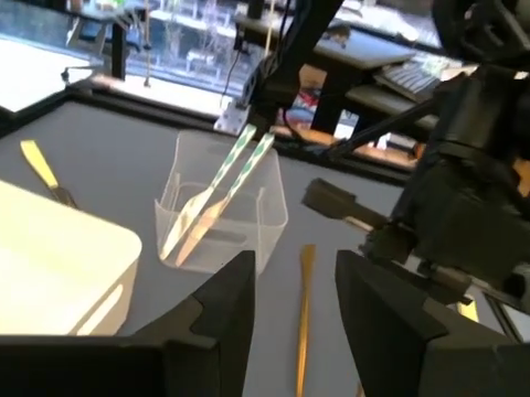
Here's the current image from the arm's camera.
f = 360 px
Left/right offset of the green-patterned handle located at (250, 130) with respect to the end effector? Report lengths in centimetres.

2.8 centimetres left

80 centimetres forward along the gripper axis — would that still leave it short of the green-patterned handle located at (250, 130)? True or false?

false

